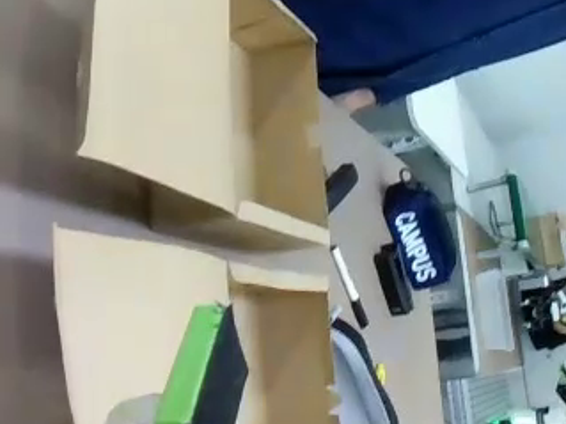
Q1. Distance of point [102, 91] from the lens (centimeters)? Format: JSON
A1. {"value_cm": 35.3}

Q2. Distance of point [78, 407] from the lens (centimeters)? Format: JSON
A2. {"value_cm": 28.1}

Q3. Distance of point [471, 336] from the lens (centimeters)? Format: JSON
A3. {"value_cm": 197.6}

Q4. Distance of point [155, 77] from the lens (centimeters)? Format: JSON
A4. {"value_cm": 41.2}

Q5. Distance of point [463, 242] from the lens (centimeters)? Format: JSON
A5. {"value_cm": 206.4}

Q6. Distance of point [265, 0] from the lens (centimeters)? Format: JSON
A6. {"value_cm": 63.1}

